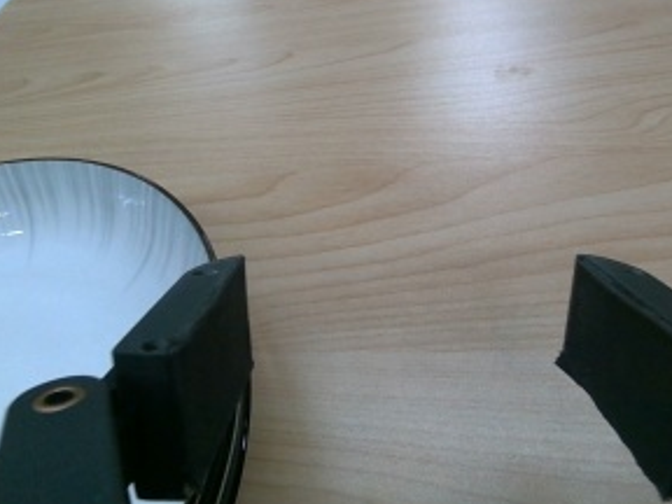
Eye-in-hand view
From where the picture was taken, the spot at pixel (369, 402) is about 15 centimeters away.
Measured from the camera, the farther of the spot at pixel (355, 152) and the spot at pixel (351, 38) is the spot at pixel (351, 38).
In this photo, of the spot at pixel (661, 59) and the spot at pixel (670, 180), the more distant one is the spot at pixel (661, 59).
distance from the spot at pixel (369, 402) to the spot at pixel (670, 180) is roughly 14 centimeters
The distance from the camera to the spot at pixel (87, 50) is 33 centimeters.
The distance of the spot at pixel (661, 59) from the spot at pixel (355, 152) is about 15 centimeters.
The spot at pixel (556, 215) appears at a camera distance of 18 centimeters.
The distance of the spot at pixel (556, 215) from the spot at pixel (351, 38) is about 16 centimeters.
